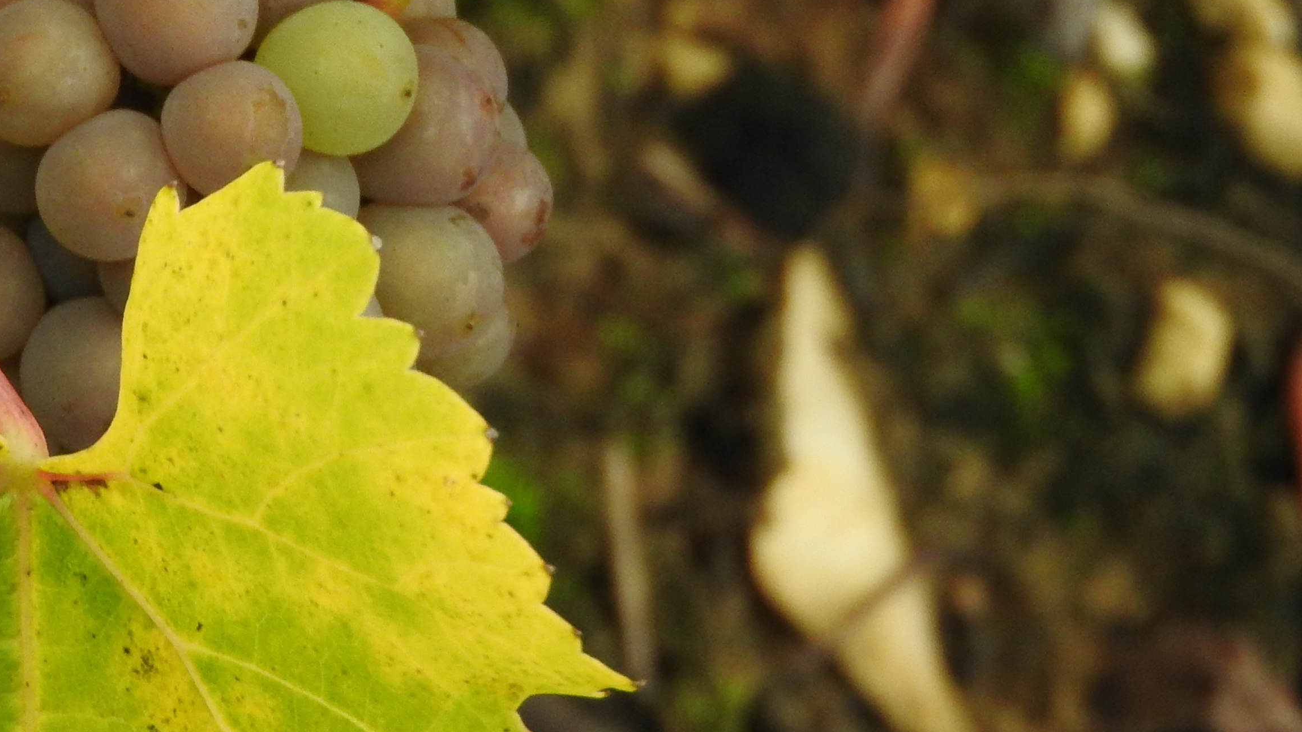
Grasp planning: width of the green grape at (x=344, y=73)?
0.013 metres

How far is the grape cluster at (x=188, y=112) away from the green grape at (x=344, y=73)?
0.014 metres

